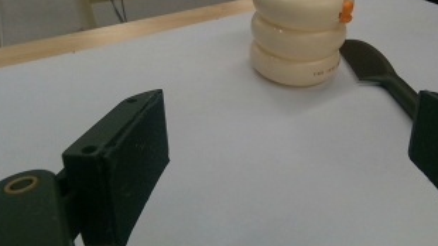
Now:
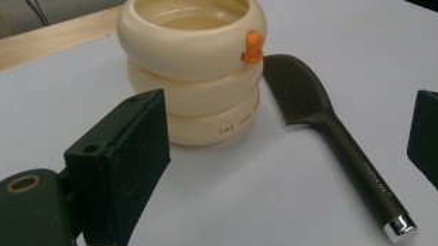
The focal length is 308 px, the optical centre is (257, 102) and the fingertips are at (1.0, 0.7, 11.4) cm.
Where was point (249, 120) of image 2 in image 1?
[332, 73]
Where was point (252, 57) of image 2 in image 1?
[345, 17]
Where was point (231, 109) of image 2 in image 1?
[323, 59]
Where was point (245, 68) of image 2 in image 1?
[337, 27]
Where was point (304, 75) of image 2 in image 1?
[372, 53]
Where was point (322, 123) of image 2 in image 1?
[388, 81]
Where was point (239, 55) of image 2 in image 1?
[337, 14]
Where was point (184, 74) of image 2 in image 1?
[297, 24]
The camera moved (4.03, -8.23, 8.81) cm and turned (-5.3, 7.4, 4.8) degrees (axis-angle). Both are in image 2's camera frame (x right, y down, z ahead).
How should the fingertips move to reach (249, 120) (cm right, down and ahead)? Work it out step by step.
Match in image 1: (332, 73)
Lens distortion: small
Corrected for the turn = (332, 73) rotated by (5.3, -7.4, -4.8) degrees = (288, 40)
Disparity in y = 40 − 120 = -80 px
Pixels from centre = 40 − 102 = -62 px
Depth = (focal length × move down − pixels from centre × move ahead) / disparity = (308 × (-8.23) − (-62) × 8.81) / (-80) = (-2534.84 − (-546.22)) / (-80) = -1988.62 / (-80) = 24.9 cm
Right of the camera = (x − centre x) × depth / focal length = (249 − 257) × 24.9 / 308 = -0.6 cm
Down from the camera = (y − centre y) × depth / focal length = (120 − 102) × 24.9 / 308 = 1.5 cm
Offset = (right, down, depth) − fingertips = (-0.6, 1.5, 24.9) − (1.0, 0.7, 11.4) = (-1.6, 0.8, 13.5) cm
Is that point where the fingertips would close? no
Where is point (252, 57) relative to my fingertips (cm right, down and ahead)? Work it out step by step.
Match in image 1: (345, 17)
Lens distortion: small
Corrected for the turn = (345, 17) rotated by (5.3, -7.4, -4.8) degrees = (297, -17)
Disparity in y = -17 − 57 = -74 px
Pixels from centre = -17 − 102 = -119 px
Depth = (focal length × move down − pixels from centre × move ahead) / disparity = (308 × (-8.23) − (-119) × 8.81) / (-74) = (-2534.84 − (-1048.39)) / (-74) = -1486.45 / (-74) = 20.1 cm
Right of the camera = (x − centre x) × depth / focal length = (252 − 257) × 20.1 / 308 = -0.3 cm
Down from the camera = (y − centre y) × depth / focal length = (57 − 102) × 20.1 / 308 = -2.9 cm
Offset = (right, down, depth) − fingertips = (-0.3, -2.9, 20.1) − (1.0, 0.7, 11.4) = (-1.3, -3.6, 8.7) cm
Is that point where the fingertips would close? no
